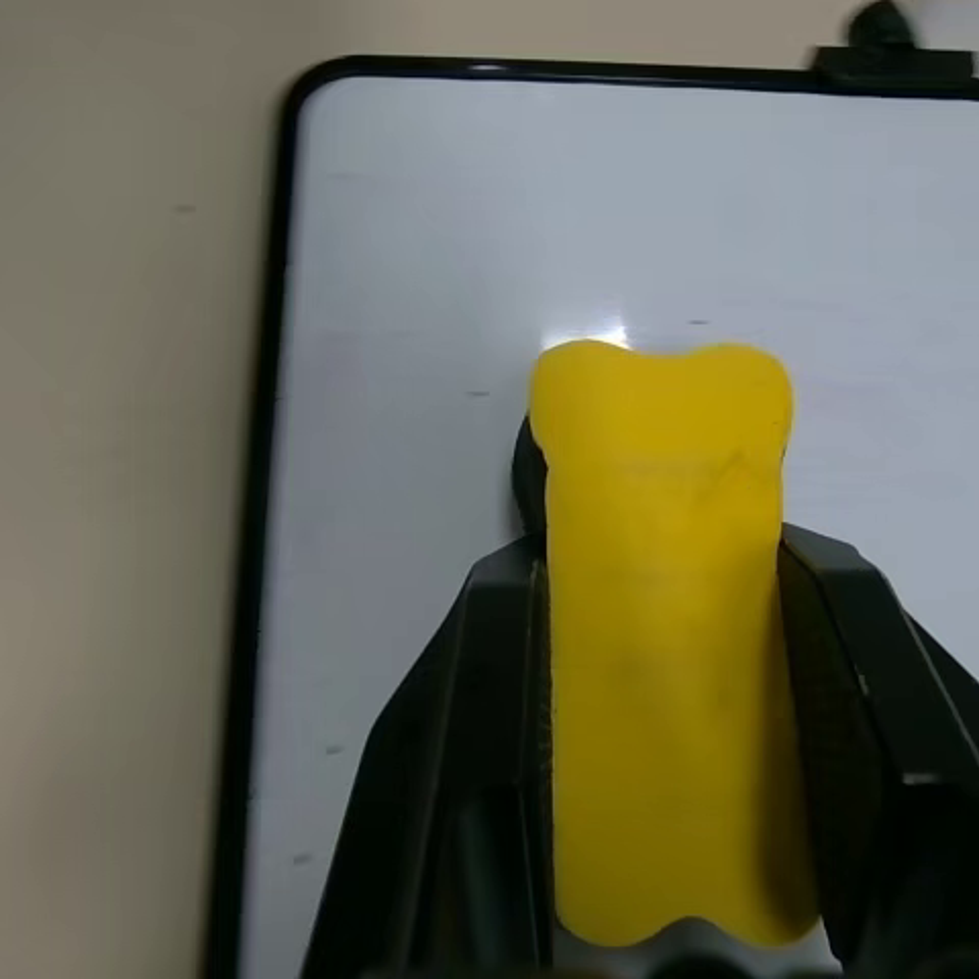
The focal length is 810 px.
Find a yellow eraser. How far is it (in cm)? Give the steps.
Location: (667, 594)
Opposite edges: (658, 356), (686, 918)
Size in the image = sqrt((686 - 658)**2 + (918 - 356)**2) = 563 px
Actual size ~ 6.1 cm
Depth = focal length * actual size / size in the image = 810 * 6.1 / 563 = 8.8 cm
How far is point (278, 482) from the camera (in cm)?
10.3
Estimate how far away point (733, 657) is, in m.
0.09
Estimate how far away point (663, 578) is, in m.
0.09
